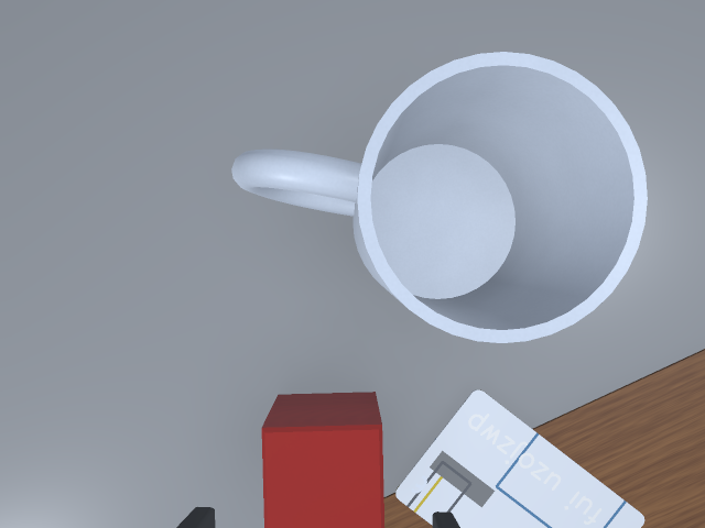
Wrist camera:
| measured depth of the block at (323,461) | 149 millimeters |
| the card at (507,477) depth (from camera) | 186 millimeters |
| est. distance the mug at (484,196) to the block at (323,461) | 111 millimeters |
